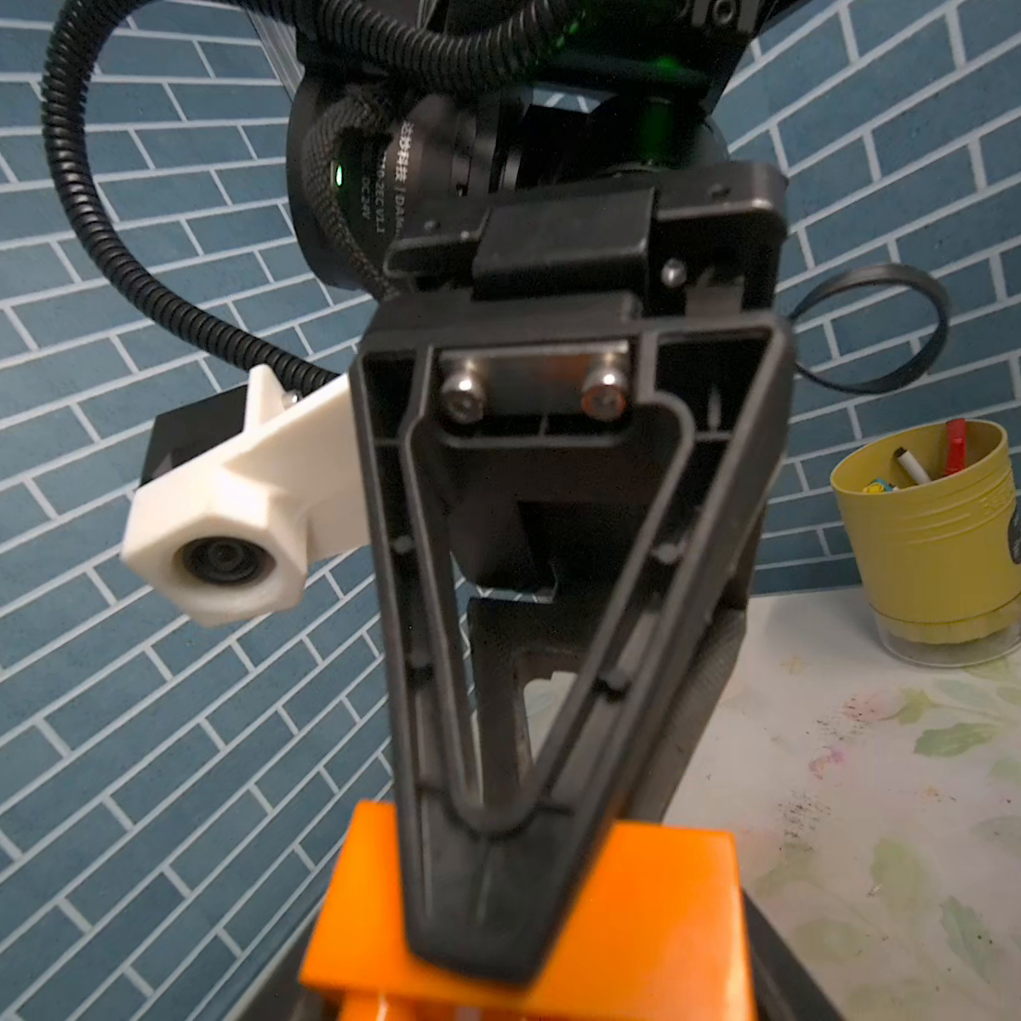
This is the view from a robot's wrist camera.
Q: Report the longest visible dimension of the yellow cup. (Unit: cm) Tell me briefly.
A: 17.8 cm.
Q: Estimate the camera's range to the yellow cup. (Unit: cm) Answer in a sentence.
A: I'd estimate 41.9 cm.
